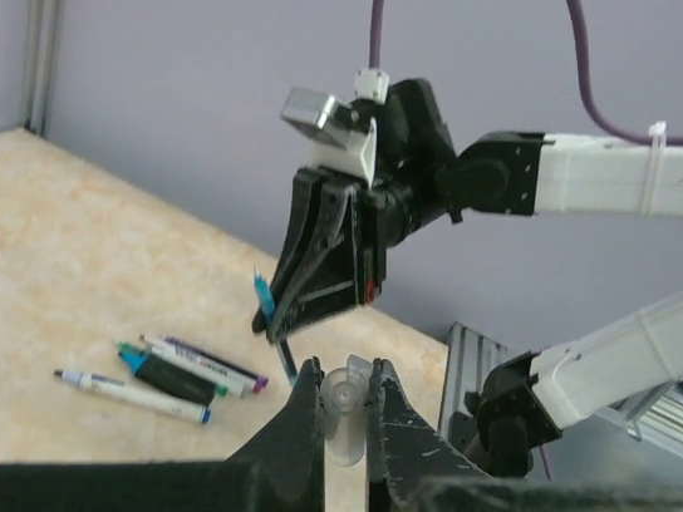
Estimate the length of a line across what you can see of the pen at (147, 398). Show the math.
True span ≈ 13.8 cm
Opposite edges: (56, 371), (208, 417)
Span in pixels = √((208 − 56)² + (417 − 371)²) = 159 px
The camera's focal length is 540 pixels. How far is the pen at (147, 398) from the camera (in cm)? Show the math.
Distance from the camera = focal length × true span / span in pixels = 540 × 13.8 / 159 = 46.9 cm
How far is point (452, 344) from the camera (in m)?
0.80
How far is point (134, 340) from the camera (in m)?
0.55
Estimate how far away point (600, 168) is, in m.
0.40
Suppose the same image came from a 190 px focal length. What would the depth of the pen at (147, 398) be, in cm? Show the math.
Distance from the camera = focal length × true span / span in pixels = 190 × 13.8 / 159 = 16.5 cm
